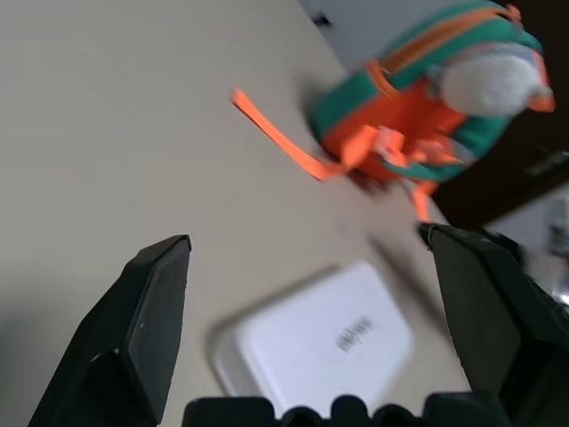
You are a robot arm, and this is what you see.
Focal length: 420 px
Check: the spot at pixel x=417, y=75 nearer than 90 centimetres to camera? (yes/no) Yes
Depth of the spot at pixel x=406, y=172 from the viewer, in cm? 50.0 centimetres
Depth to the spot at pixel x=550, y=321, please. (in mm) 75 millimetres
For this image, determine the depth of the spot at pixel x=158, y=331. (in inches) 3.7 inches
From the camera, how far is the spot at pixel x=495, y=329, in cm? 8.4 centimetres
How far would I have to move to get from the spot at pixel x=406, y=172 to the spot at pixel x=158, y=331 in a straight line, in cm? 44.8 centimetres
